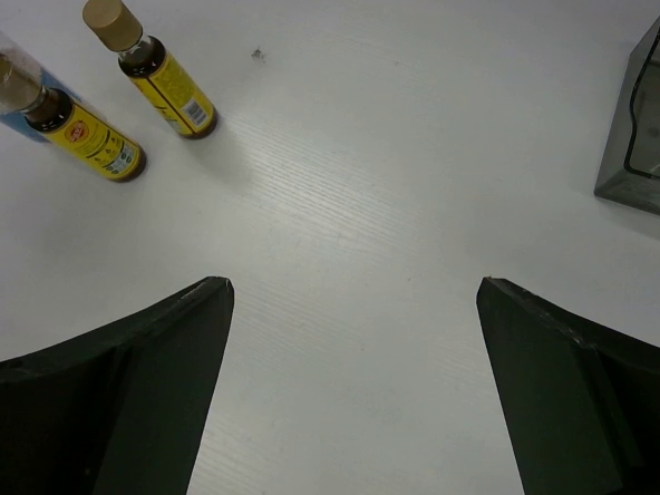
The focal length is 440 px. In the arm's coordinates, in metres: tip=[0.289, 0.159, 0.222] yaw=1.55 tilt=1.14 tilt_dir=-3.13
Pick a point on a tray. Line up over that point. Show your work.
Tray: at (658, 127)
Spot straight below the gripper: (378, 326)
Gap right in the picture ≈ 0.253 m
Gap up in the picture ≈ 0.171 m
Picture right, in the arm's axes = (cos(yaw), sin(yaw)) = (cos(1.55), sin(1.55)) = (0.021, 1.000)
Picture up, in the arm's axes = (-sin(yaw), cos(yaw)) = (-1.000, 0.021)
Move = gap right × picture right + gap up × picture up = 0.253 × (0.021, 1.000) + 0.171 × (-1.000, 0.021) = (-0.166, 0.257) m
Goal = tip + move = (0.289, 0.159) + (-0.166, 0.257) = (0.123, 0.416) m
Distance to move = √((-0.166)² + 0.257²) = 0.306 m
Already lined up (within 0.02 m)? 0.306 ≥ 0.02, so no
